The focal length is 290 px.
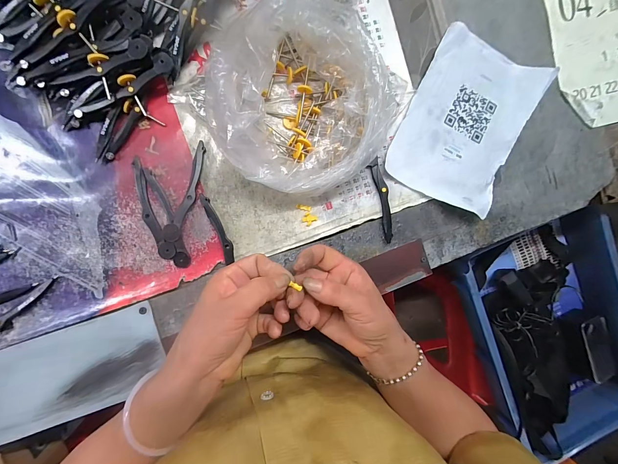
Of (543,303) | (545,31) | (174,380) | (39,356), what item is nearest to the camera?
(174,380)

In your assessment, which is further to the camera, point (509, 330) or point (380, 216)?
point (509, 330)

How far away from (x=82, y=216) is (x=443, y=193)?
41.4 centimetres

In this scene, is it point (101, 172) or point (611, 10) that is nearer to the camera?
point (101, 172)

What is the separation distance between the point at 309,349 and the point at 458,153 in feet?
1.040

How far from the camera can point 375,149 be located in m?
0.305

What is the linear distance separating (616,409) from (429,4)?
2.632ft

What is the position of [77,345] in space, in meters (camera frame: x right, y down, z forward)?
(-0.241, 0.118, 0.302)

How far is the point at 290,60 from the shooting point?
0.328 meters

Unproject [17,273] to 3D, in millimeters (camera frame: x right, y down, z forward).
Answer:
(-301, 43, 298)

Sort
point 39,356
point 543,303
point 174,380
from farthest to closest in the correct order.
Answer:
1. point 543,303
2. point 39,356
3. point 174,380

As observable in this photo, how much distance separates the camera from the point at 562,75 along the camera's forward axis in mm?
384

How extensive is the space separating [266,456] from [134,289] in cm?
21.4

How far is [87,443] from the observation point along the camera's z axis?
0.253 metres

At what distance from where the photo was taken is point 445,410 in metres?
0.310

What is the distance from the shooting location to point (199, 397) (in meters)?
0.231

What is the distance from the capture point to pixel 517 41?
1.225 feet

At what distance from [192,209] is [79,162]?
12.3 centimetres

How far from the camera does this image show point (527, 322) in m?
0.545

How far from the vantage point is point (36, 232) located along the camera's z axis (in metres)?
0.300

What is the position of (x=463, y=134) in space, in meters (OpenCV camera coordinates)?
(0.197, -0.124, 0.368)

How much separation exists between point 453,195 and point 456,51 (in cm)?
17.8
